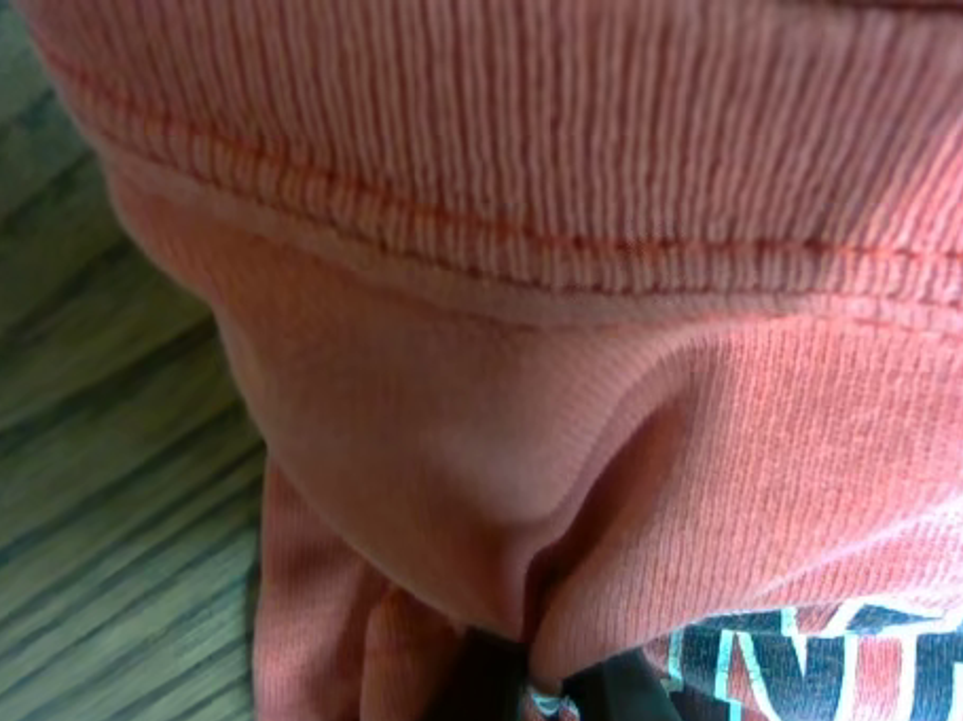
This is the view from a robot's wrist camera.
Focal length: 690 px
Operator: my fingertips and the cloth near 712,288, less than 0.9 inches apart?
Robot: no
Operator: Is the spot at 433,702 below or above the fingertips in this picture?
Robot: below
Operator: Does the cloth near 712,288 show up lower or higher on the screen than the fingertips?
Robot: higher
